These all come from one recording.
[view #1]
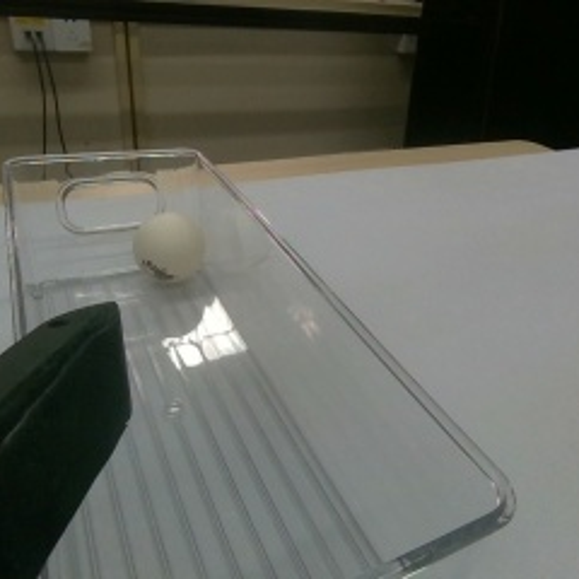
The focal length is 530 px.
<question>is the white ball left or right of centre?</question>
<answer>left</answer>
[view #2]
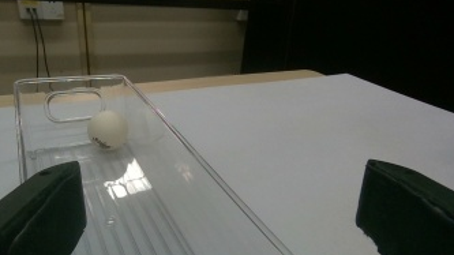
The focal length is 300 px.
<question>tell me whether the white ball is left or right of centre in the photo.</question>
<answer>left</answer>
